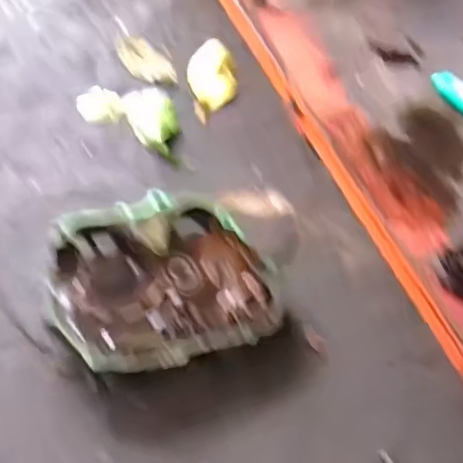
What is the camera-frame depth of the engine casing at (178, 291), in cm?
64.3
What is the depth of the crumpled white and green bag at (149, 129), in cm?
80.6
